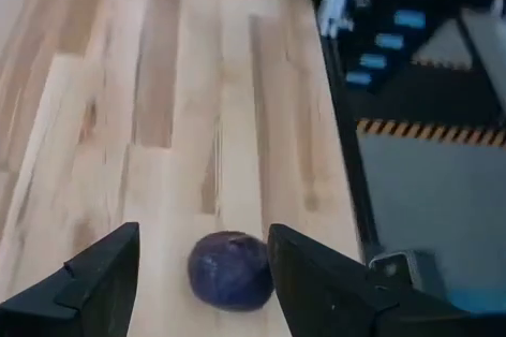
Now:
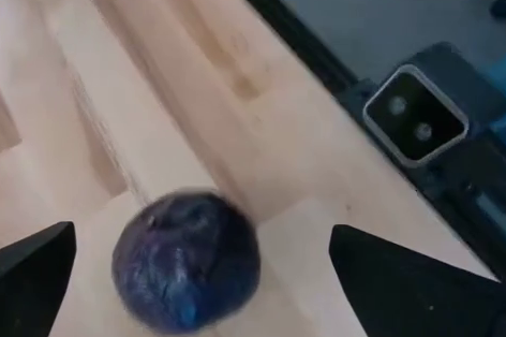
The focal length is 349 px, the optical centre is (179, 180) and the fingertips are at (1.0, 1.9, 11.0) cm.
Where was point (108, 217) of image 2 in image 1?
[195, 223]
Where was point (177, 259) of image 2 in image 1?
[231, 267]
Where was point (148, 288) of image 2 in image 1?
[209, 271]
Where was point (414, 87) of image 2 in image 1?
[403, 263]
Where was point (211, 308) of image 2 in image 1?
[234, 301]
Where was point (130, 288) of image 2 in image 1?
[197, 268]
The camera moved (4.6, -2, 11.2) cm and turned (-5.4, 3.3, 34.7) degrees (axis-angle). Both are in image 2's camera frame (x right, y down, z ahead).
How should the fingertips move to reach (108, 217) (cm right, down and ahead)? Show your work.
In image 1: (195, 223)
Lens distortion: small
Without the rotation = (195, 223) rotated by (5.4, -3.3, -34.7) degrees = (188, 181)
Shift in x = 188 - 108 = 80 px
Pixels from centre = 188 - 179 = 9 px
Depth = (focal length * move right - pixels from centre * move ahead) / shift = (349 * 4.6 - 9 * 11.2) / 80 = (1605.4 - 100.8) / 80 = 1504.6 / 80 = 18.8 cm
Right of the camera = (x - centre x) * depth / focal length = (108 - 179) * 18.8 / 349 = -3.8 cm
Down from the camera = (y - centre y) * depth / focal length = (217 - 180) * 18.8 / 349 = 2.0 cm
From the fingertips = (right, down, depth) - fingertips = (-3.8, 2.0, 18.8) - (1.0, 1.9, 11.0) = (-4.8, 0.1, 7.8) cm
Between the fingers? no
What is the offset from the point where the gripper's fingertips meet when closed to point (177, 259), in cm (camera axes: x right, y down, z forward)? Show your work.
In image 1: (231, 267)
Lens distortion: small
Without the rotation = (231, 267) rotated by (5.4, -3.3, -34.7) degrees = (241, 196)
Shift in x = 241 - 177 = 64 px
Pixels from centre = 241 - 179 = 62 px
Depth = (focal length * move right - pixels from centre * move ahead) / shift = (349 * 4.6 - 62 * 11.2) / 64 = (1605.4 - 694.4) / 64 = 911 / 64 = 14.2 cm
Right of the camera = (x - centre x) * depth / focal length = (177 - 179) * 14.2 / 349 = -0.1 cm
Down from the camera = (y - centre y) * depth / focal length = (259 - 180) * 14.2 / 349 = 3.2 cm
From the fingertips = (right, down, depth) - fingertips = (-0.1, 3.2, 14.2) - (1.0, 1.9, 11.0) = (-1.1, 1.3, 3.2) cm
Between the fingers? no
